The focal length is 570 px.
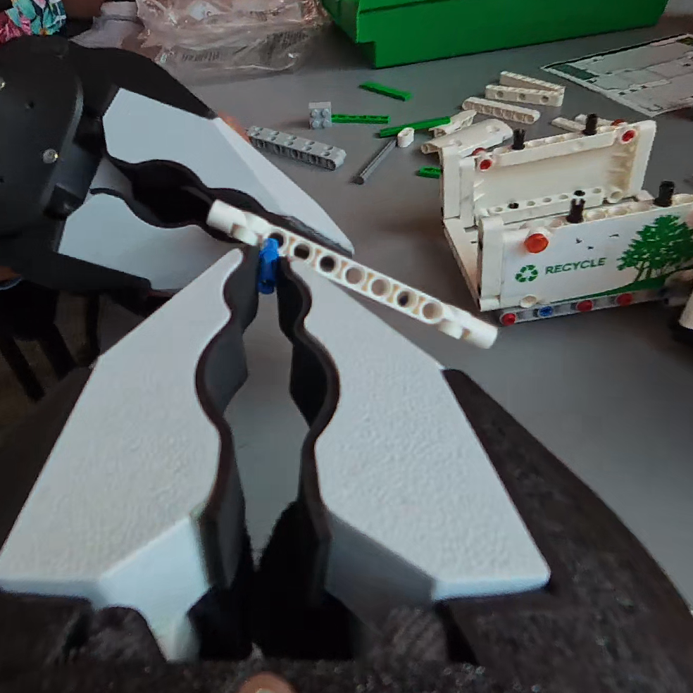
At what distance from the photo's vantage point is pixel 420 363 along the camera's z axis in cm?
9.9

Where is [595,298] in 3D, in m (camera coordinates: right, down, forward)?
(0.104, -0.021, 0.258)

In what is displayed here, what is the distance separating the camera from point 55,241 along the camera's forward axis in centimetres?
19.1

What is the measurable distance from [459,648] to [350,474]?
0.024 meters

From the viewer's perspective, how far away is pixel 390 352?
0.102 m

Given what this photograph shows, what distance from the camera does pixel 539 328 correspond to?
0.263 meters

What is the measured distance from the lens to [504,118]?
0.417m

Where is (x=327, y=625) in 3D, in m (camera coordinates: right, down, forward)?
(-0.007, 0.078, 0.164)

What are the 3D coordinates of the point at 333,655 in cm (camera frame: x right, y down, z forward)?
(-0.5, 8.3, 15.9)

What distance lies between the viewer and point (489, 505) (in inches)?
3.00

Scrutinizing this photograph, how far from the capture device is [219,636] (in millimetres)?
164

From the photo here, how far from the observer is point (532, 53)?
1.683ft

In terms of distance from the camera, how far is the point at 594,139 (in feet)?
0.906
